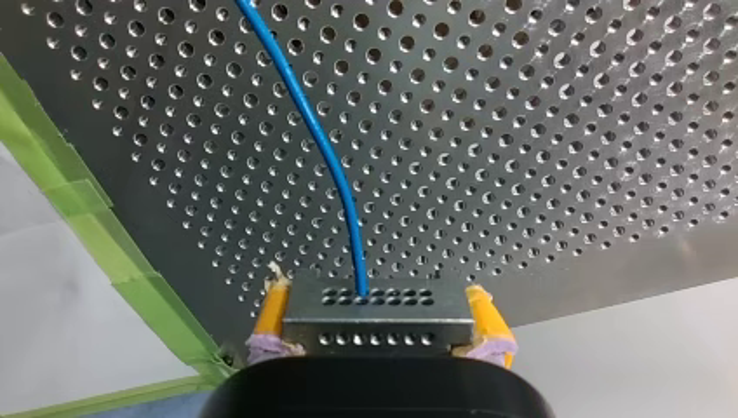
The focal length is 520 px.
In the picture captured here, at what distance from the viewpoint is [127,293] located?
423 mm

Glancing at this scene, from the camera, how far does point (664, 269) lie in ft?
1.31

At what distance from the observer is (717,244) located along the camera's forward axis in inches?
15.11

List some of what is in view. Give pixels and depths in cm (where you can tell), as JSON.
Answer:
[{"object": "perforated counter", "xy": [538, 138], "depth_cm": 33.2}, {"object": "blue cable", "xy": [331, 155]}, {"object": "perforated metal connector", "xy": [375, 330]}]

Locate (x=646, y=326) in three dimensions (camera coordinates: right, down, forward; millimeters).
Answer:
(230, 86, 440)

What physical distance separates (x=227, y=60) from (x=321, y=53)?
5.4cm

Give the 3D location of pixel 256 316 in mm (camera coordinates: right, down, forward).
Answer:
(-96, 77, 438)

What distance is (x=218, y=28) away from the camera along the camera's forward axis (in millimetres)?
293

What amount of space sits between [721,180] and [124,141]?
15.45 inches

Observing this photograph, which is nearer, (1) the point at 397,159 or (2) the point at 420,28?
(2) the point at 420,28

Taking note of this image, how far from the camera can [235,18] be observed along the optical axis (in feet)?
0.95

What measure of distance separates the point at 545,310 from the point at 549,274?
0.04 m

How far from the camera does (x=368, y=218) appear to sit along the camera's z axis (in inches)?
14.67

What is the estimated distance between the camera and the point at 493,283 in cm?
41.0

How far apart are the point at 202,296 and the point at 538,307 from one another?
27.3cm

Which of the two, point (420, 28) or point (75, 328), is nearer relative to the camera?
point (420, 28)

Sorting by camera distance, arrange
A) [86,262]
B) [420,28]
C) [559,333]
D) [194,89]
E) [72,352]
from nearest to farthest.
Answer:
1. [420,28]
2. [194,89]
3. [86,262]
4. [559,333]
5. [72,352]

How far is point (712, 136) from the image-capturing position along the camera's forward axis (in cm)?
33.3
